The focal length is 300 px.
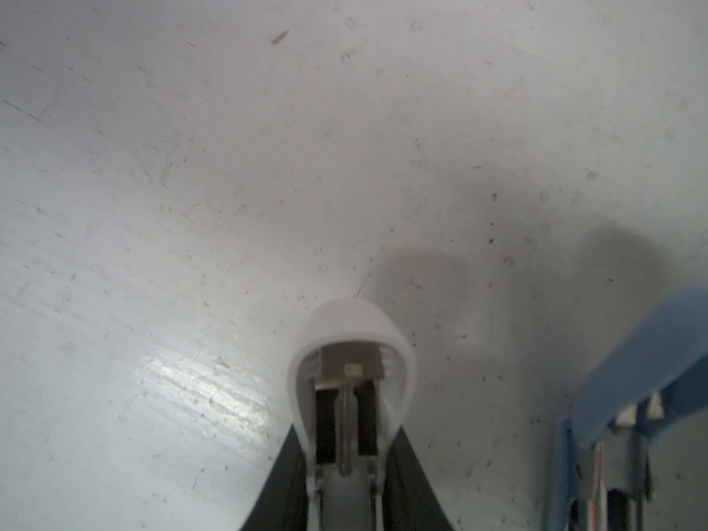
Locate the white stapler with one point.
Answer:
(352, 367)

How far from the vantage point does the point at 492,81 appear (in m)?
0.123

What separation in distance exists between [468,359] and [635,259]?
0.077 m

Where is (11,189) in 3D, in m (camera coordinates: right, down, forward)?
(-0.132, -0.027, 0.110)

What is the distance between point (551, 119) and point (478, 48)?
0.041 metres

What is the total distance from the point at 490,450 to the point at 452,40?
6.02 inches

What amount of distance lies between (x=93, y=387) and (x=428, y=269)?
0.132 meters

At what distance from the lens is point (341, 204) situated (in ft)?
0.382

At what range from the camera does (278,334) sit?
112 millimetres

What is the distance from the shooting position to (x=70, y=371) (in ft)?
0.353

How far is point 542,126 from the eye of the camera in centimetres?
12.3

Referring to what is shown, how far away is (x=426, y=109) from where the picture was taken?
0.121m

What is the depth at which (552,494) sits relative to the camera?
0.114 metres

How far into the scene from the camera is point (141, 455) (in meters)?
0.107

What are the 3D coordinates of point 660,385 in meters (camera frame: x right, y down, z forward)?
(0.077, 0.028, 0.078)
